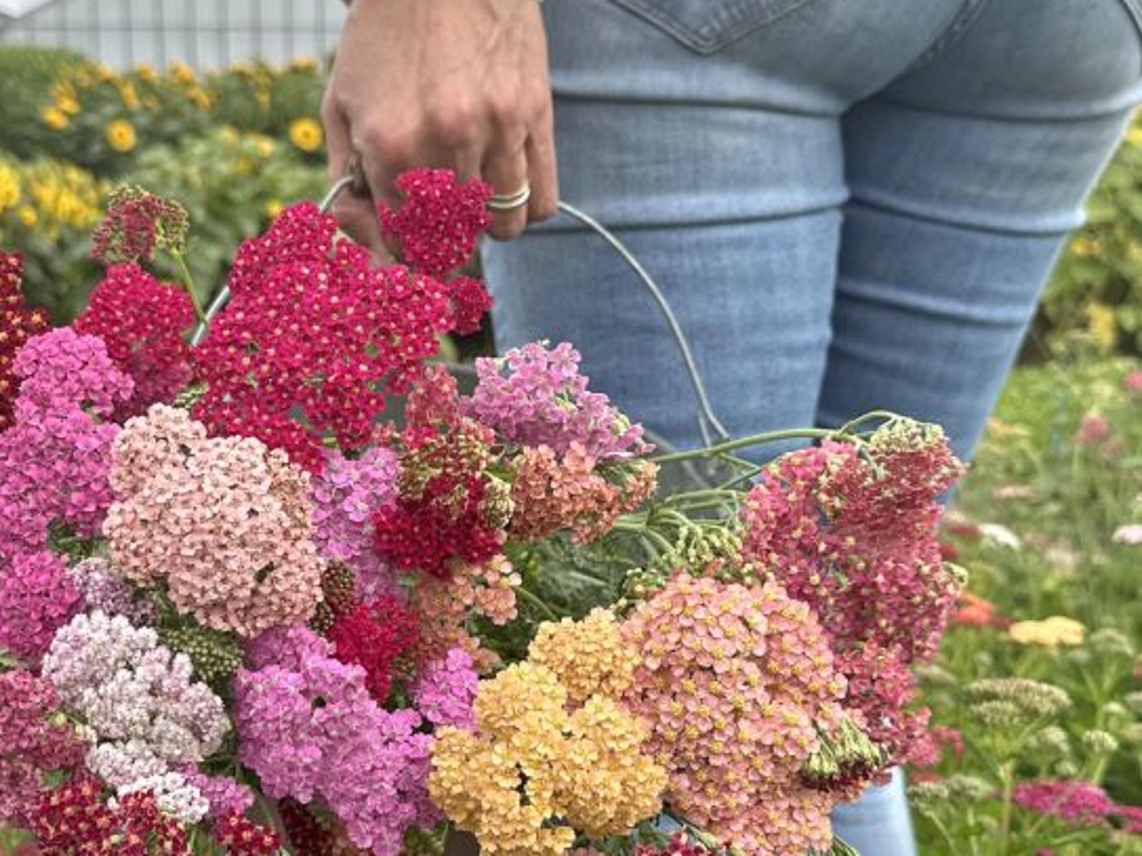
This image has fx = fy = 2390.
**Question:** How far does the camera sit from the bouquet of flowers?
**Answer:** 81.4 cm

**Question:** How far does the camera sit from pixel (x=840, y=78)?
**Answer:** 97.8 cm

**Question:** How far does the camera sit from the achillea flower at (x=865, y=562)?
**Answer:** 81.1 cm

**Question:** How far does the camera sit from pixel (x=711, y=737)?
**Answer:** 78.4 cm

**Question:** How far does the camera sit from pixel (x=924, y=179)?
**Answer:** 104.9 cm

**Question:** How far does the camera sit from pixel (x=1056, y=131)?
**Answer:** 103.2 cm

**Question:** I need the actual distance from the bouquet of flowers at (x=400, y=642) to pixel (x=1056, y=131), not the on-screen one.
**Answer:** 42.0 cm

